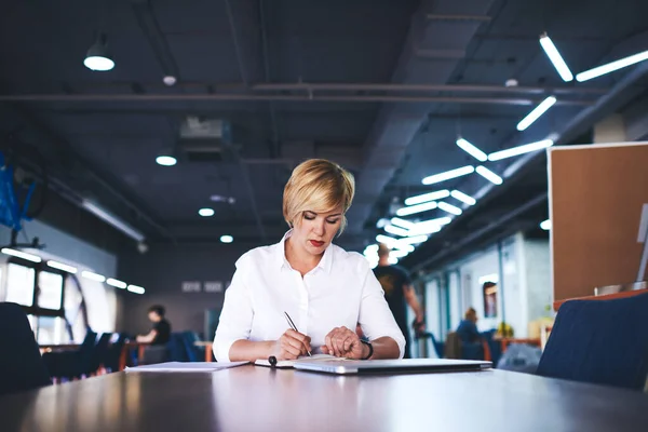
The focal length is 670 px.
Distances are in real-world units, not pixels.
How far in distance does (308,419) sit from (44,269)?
1291cm

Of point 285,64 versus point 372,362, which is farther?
point 285,64

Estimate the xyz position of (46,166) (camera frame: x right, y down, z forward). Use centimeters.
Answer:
(-457, -81, 1100)

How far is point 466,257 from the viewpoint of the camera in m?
19.2

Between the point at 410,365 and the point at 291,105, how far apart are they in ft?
25.0

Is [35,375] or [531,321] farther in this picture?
[531,321]

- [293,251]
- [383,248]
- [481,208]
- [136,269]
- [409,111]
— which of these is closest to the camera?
[293,251]

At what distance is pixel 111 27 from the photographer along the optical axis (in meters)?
6.70

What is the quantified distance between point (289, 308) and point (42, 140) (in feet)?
29.6

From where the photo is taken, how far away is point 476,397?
888mm

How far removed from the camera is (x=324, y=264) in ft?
7.32

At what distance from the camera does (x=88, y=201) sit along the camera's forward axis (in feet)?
37.3

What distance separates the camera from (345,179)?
7.05 feet

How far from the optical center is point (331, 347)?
1826 mm

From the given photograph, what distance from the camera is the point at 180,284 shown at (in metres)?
17.9

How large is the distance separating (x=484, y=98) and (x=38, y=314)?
8.97m

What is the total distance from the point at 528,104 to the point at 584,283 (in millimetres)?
5932

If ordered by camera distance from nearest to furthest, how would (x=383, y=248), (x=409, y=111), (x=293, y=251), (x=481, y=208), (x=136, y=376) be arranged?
(x=136, y=376) → (x=293, y=251) → (x=383, y=248) → (x=409, y=111) → (x=481, y=208)

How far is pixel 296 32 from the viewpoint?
22.5ft

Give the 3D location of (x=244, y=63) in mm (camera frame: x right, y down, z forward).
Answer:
(-805, -1550, 6758)

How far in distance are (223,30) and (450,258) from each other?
14.2 metres

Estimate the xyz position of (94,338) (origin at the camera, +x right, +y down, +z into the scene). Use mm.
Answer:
(-3100, 1656, 9000)

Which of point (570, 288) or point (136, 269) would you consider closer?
point (570, 288)
